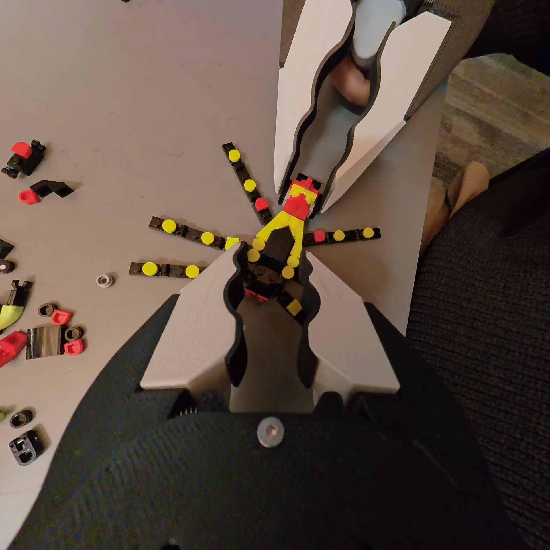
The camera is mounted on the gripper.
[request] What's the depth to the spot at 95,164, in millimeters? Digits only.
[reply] 151
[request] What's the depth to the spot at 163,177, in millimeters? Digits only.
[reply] 159
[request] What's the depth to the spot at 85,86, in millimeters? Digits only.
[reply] 160
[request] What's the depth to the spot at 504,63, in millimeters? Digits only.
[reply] 1435
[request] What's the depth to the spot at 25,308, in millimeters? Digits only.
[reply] 129
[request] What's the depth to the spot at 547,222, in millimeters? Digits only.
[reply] 168
